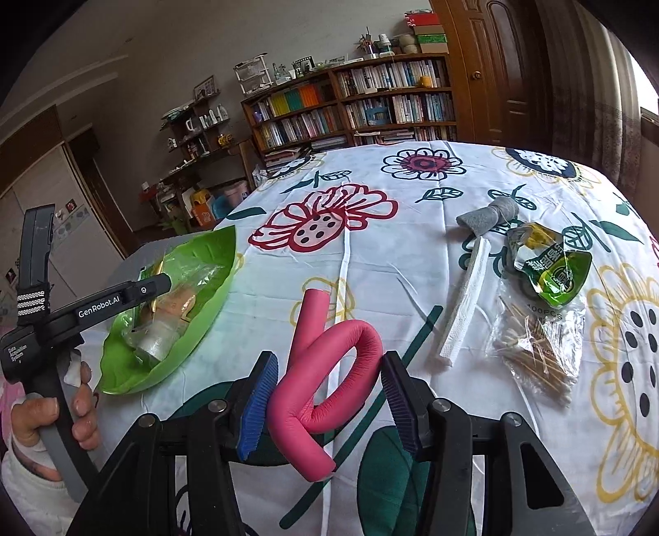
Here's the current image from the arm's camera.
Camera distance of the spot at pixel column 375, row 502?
approximately 10.7 cm
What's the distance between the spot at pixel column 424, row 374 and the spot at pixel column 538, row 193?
approximately 32.0 cm
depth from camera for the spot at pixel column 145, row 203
approximately 301.4 cm
